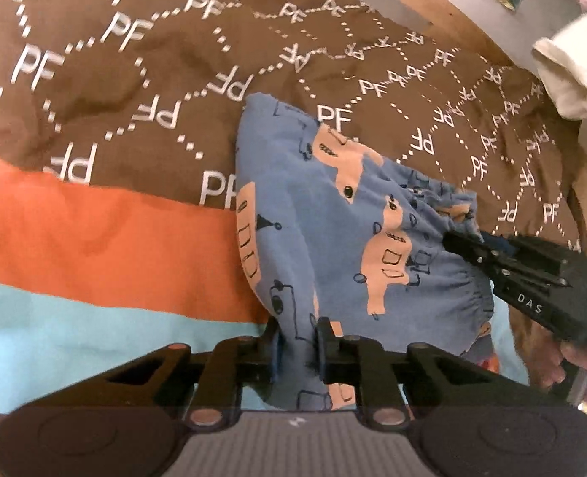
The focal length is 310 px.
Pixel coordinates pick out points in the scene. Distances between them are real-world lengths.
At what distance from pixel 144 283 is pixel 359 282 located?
128 mm

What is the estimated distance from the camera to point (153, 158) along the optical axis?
17.9 cm

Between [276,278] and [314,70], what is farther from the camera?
[314,70]

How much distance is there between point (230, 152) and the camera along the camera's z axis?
0.684ft

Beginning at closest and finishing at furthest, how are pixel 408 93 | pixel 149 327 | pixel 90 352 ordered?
pixel 90 352 → pixel 149 327 → pixel 408 93

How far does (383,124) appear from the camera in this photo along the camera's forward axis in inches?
11.09

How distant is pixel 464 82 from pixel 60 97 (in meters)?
0.522

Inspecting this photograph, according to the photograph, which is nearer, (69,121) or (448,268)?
(69,121)

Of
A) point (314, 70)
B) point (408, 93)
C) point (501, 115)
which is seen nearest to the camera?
point (314, 70)

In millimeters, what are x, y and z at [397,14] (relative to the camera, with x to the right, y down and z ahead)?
(169, -373, 399)

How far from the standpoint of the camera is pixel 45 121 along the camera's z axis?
0.138 m

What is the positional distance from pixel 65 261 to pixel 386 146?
271 mm

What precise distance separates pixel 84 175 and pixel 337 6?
0.373 m

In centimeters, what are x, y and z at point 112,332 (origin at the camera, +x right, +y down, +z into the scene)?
(-9.2, 4.7, 13.5)

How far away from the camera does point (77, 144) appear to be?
15.4 cm

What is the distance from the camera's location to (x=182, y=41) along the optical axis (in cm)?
19.3

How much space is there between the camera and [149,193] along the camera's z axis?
17.6 centimetres

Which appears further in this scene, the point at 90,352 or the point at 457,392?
the point at 90,352

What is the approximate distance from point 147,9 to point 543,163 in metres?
0.512

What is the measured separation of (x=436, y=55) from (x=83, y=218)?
1.637 feet

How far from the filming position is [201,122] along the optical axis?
0.209 meters

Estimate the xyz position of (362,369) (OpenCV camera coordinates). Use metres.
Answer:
(0.019, 0.035, 0.078)

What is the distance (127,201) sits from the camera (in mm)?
166
